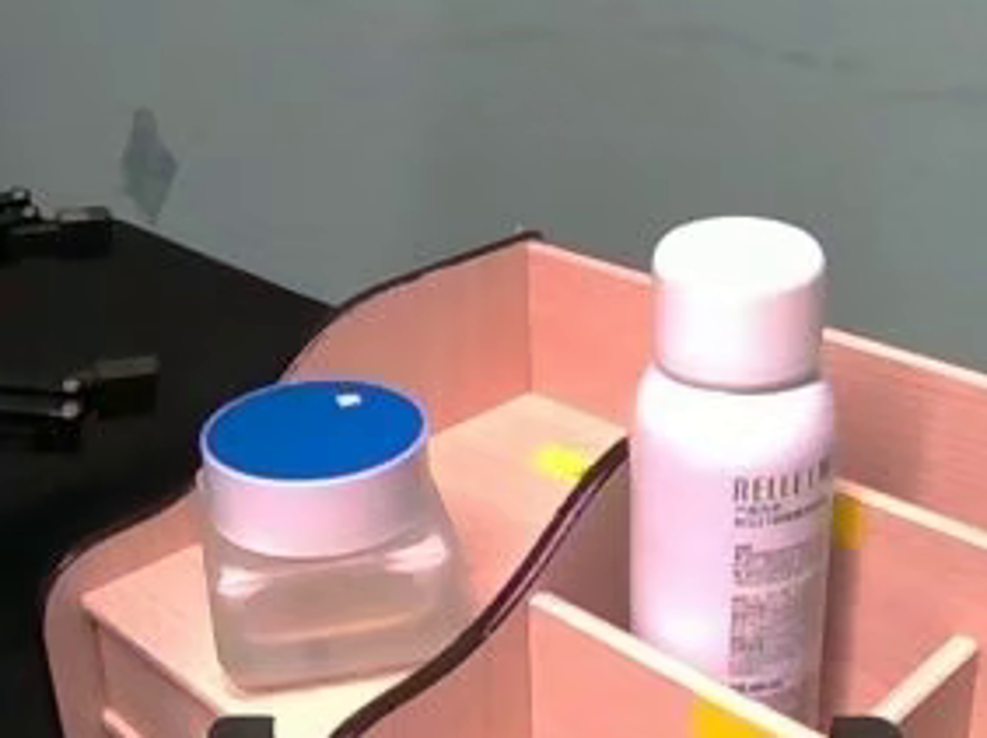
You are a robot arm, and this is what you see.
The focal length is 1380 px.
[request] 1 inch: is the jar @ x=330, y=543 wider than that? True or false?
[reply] True
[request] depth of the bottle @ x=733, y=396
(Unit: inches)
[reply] 11.0 inches
